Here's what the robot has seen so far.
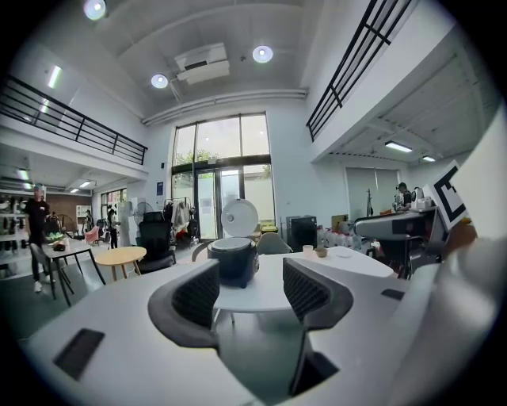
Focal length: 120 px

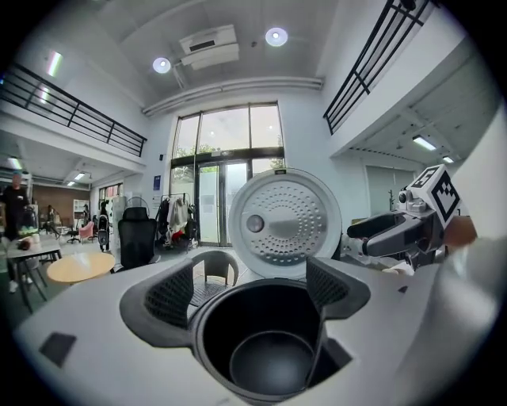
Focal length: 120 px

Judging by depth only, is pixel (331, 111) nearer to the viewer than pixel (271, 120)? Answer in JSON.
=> {"answer": true}
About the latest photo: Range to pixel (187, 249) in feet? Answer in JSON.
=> {"answer_ft": 9.2}
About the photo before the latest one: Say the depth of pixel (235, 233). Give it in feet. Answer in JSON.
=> {"answer_ft": 2.7}
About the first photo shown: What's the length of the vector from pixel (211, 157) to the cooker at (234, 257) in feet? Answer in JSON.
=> {"answer_ft": 13.4}
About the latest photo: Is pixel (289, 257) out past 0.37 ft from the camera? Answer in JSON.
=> {"answer": true}
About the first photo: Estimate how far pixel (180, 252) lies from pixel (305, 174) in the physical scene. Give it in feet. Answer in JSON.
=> {"answer_ft": 14.2}
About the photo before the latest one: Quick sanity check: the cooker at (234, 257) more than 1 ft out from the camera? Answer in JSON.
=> {"answer": true}
